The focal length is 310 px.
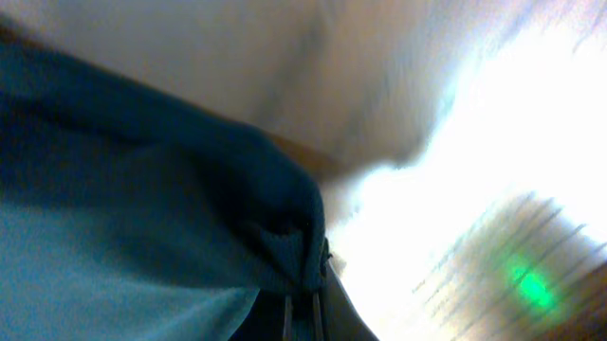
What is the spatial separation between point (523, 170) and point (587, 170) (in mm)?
16

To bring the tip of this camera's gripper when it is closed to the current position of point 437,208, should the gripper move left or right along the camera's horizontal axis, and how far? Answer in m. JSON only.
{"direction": "right", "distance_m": 0.042}

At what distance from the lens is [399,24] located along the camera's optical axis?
0.070 m

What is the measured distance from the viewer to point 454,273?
106 millimetres

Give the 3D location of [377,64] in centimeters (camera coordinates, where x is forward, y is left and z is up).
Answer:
(7.5, -1.9, 2.5)

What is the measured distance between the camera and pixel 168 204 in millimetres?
89

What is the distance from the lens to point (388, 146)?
0.085 metres

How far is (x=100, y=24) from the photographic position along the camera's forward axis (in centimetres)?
7.7

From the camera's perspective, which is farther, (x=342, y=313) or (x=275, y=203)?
(x=275, y=203)

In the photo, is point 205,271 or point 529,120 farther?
point 205,271

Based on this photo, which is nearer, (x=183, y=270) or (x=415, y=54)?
(x=415, y=54)

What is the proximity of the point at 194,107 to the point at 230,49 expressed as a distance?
0.061 feet

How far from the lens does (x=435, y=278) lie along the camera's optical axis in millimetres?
108

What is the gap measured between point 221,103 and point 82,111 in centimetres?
3.7

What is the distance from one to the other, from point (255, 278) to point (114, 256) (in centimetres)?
4.7

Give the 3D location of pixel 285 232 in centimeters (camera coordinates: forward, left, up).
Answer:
(9.1, 0.5, -1.9)

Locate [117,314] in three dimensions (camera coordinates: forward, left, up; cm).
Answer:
(11.8, 7.1, -5.6)

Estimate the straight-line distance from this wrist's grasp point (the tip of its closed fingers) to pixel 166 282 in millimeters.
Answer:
46

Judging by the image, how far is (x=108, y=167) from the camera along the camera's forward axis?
0.086 m

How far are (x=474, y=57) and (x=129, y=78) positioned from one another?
8.8 cm

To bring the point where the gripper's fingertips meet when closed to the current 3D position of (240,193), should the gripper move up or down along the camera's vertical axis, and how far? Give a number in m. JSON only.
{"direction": "up", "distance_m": 0.028}

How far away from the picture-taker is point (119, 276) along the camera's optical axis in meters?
0.103

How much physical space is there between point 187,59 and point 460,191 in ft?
0.277

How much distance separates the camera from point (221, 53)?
0.077 metres

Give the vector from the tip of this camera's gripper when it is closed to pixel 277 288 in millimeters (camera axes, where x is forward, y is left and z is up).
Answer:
(-19, 6, 5)
